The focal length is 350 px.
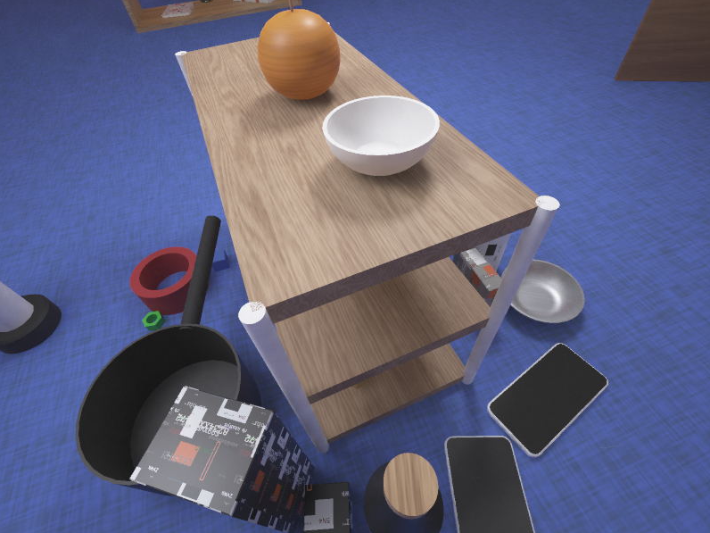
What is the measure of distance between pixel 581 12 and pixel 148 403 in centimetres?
184.0

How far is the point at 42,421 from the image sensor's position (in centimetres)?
46.1

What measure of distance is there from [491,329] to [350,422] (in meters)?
0.199

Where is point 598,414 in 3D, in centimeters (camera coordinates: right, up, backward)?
(29.4, -17.9, -42.5)

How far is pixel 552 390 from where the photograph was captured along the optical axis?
43.9 centimetres

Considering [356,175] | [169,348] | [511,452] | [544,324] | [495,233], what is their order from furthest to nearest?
[544,324] > [169,348] > [511,452] > [356,175] > [495,233]

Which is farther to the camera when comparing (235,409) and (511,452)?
(511,452)

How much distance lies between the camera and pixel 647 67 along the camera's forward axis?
927mm

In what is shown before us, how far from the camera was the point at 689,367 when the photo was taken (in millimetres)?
455

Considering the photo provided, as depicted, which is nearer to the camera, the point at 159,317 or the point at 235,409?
the point at 235,409

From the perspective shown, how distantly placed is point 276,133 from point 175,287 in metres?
0.331

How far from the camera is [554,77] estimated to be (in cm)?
100.5

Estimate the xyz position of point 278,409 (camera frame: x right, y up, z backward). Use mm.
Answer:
(-98, -183, -453)

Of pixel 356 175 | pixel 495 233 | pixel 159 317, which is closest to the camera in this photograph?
pixel 495 233

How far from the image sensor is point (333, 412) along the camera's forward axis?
429 mm

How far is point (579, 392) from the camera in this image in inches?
17.13

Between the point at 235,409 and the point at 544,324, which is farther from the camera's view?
the point at 544,324

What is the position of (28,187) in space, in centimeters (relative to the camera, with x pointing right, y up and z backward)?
(-75.0, 18.1, -80.9)

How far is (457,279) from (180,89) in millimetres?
1140

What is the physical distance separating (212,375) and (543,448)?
0.422 m

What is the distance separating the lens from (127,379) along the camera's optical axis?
43.1cm

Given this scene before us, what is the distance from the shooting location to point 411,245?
0.218 metres

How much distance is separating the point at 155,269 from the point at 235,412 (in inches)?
16.65
